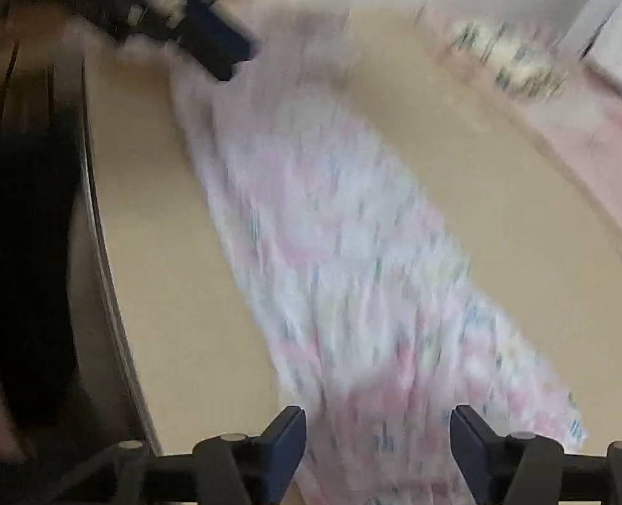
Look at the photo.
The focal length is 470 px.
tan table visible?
Yes
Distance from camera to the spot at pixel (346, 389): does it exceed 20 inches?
No
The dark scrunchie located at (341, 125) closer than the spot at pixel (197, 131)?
No dark scrunchie in view
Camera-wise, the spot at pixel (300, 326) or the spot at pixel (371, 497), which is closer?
The spot at pixel (371, 497)
